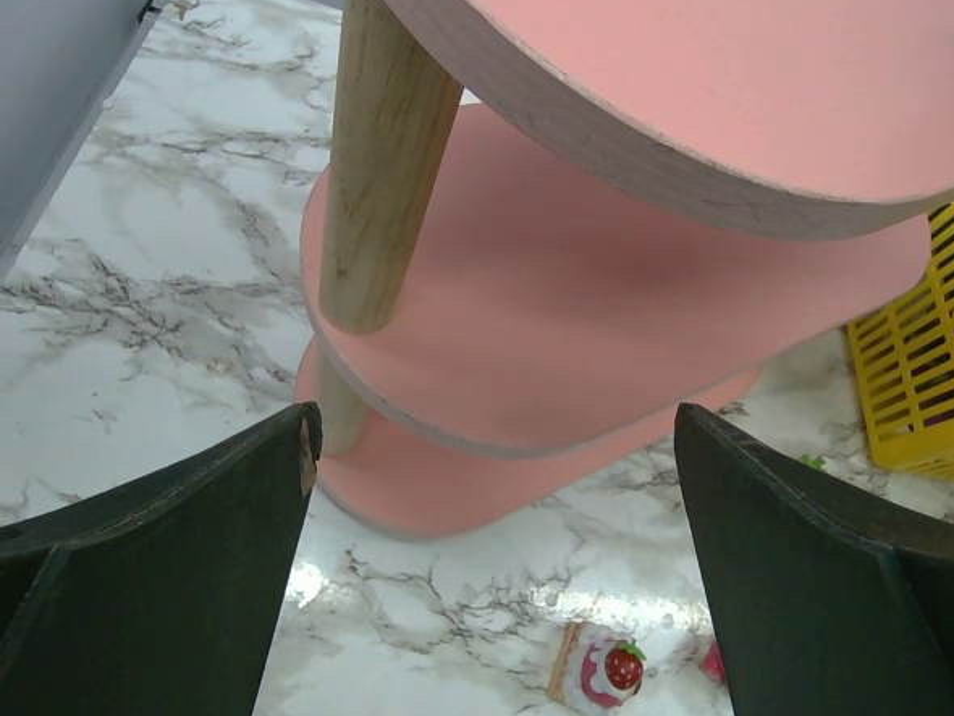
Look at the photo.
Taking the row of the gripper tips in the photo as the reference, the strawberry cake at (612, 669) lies below it.
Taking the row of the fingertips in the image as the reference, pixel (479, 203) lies above it.
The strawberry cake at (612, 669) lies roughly 264 mm from the fingertips.
